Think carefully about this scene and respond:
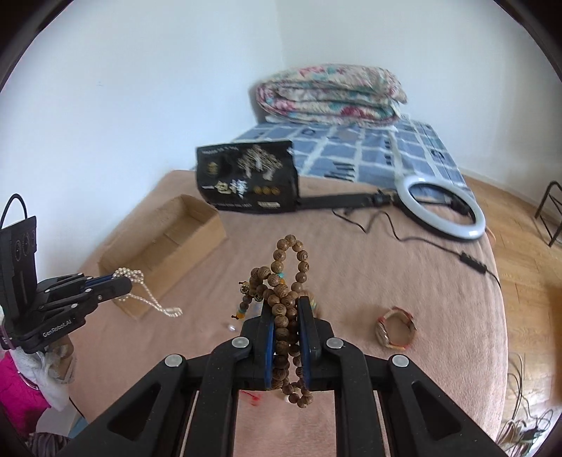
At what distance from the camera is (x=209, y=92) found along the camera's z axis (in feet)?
2.335

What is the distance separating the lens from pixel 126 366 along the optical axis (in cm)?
24.3

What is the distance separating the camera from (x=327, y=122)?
94.0 cm

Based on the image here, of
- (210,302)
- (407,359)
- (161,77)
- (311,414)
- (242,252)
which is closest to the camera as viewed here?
(407,359)

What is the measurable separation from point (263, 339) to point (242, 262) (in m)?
0.300

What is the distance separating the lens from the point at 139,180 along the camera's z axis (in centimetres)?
57.4

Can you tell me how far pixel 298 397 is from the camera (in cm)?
9.9

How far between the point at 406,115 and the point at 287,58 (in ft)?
2.919

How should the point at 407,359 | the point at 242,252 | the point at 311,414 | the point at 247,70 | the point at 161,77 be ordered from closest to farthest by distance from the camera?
the point at 407,359 → the point at 311,414 → the point at 242,252 → the point at 161,77 → the point at 247,70

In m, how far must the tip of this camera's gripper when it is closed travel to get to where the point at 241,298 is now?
0.209

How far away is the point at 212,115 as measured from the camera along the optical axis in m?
0.776

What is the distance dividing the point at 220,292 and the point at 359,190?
0.383 m

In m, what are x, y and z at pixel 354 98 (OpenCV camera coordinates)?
(0.337, -0.670, 0.797)

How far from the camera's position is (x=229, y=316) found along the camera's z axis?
302 mm

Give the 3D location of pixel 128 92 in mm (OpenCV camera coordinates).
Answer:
(-471, -462, 412)

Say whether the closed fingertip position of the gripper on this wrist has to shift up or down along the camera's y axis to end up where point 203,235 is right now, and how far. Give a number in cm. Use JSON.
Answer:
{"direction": "up", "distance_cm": 5.1}

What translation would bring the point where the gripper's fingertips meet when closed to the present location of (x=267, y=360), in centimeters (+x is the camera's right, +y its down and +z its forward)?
(-0.6, 0.6, -5.8)

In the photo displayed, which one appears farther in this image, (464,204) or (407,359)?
(464,204)

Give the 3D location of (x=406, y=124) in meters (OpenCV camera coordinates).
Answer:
(0.713, -0.681, 0.953)

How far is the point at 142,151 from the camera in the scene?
0.551m

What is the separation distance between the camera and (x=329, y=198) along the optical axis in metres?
0.439

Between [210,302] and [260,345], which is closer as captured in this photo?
[260,345]

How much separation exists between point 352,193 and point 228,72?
858 millimetres

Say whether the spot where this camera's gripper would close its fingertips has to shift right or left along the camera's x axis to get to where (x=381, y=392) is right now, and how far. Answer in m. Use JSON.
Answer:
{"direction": "right", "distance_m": 0.035}

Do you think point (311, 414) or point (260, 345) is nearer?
point (260, 345)

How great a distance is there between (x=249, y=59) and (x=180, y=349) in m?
1.268

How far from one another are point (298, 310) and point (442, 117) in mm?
1595
